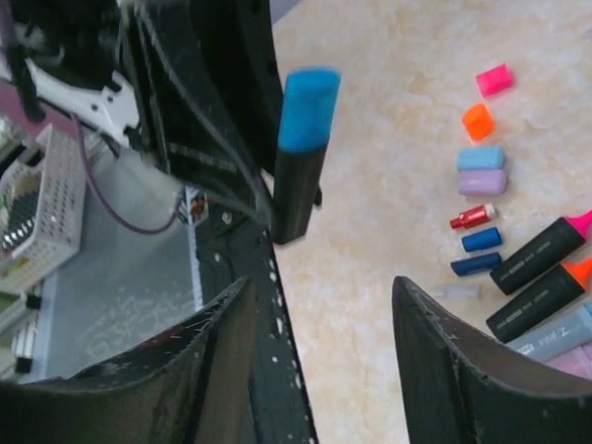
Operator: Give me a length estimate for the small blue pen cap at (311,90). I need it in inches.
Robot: about 1.5 inches
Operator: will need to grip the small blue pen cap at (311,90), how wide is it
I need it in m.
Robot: about 0.022 meters
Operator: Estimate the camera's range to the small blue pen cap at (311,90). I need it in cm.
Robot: about 18.0 centimeters
